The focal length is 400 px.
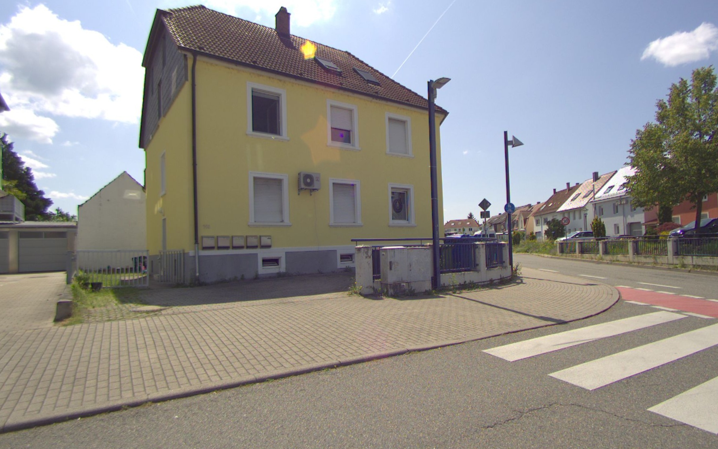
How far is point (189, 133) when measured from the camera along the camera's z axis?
12.8 m

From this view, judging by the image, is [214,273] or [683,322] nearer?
[683,322]

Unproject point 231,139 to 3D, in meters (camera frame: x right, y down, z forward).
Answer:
(-4.31, -2.75, 13.62)

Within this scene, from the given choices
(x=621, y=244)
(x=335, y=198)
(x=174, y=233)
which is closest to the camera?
(x=174, y=233)

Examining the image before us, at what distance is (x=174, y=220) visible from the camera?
14.1m

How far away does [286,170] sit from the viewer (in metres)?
14.7

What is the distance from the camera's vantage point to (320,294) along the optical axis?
905cm

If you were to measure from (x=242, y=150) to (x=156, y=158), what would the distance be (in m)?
5.67

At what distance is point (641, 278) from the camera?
13.1 metres

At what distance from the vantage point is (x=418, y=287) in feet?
33.3

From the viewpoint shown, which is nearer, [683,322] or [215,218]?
[683,322]

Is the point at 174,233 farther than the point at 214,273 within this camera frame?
Yes

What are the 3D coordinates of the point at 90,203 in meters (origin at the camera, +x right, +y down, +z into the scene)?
(-16.81, -1.27, 25.12)

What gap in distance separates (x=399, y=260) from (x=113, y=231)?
22.5 m

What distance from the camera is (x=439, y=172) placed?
19.4 m

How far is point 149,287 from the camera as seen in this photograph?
36.7 feet

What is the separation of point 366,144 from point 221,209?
670 centimetres

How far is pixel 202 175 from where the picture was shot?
12997 millimetres

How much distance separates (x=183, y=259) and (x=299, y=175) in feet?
15.6

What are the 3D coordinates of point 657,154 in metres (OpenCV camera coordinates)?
(15.30, -3.42, 20.29)

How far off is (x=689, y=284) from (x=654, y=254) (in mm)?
9565

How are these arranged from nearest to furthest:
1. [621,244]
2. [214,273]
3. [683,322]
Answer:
[683,322] → [214,273] → [621,244]

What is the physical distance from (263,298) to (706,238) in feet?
67.4
